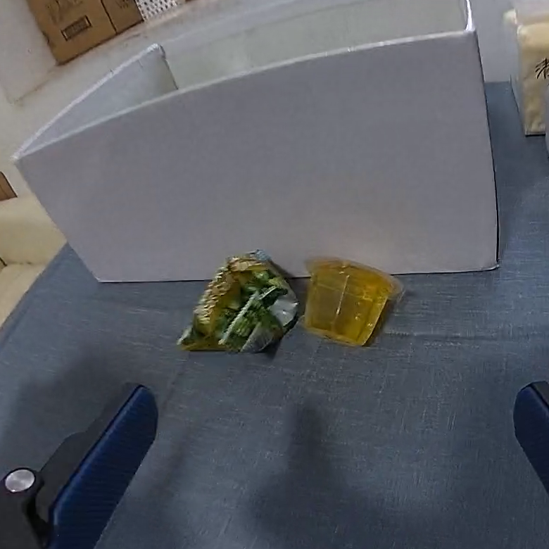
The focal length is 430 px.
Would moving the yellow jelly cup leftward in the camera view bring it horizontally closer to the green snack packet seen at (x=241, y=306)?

Yes

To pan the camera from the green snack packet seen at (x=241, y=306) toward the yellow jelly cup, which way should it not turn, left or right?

Left

